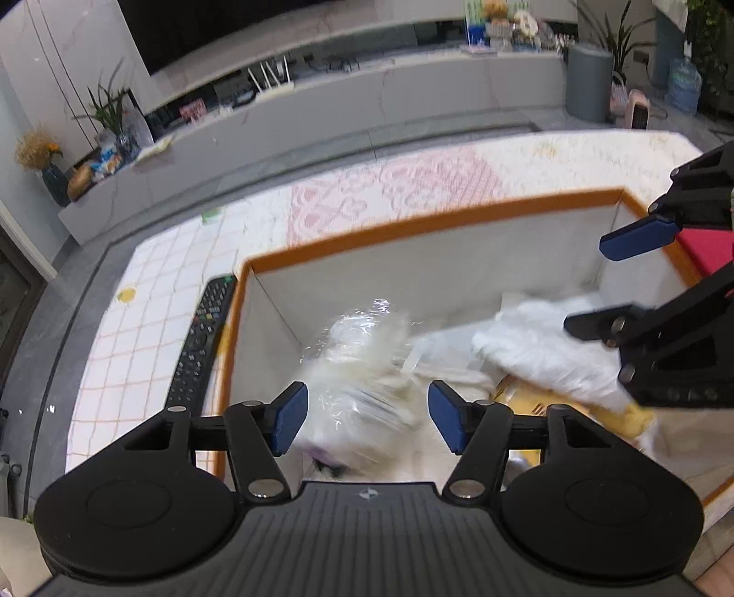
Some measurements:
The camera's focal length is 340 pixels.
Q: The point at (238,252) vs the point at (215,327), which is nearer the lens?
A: the point at (215,327)
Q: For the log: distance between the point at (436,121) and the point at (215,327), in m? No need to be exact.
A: 1.5 meters
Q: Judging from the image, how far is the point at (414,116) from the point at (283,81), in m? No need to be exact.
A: 0.7 meters
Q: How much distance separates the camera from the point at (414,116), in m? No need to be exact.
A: 1.5 meters
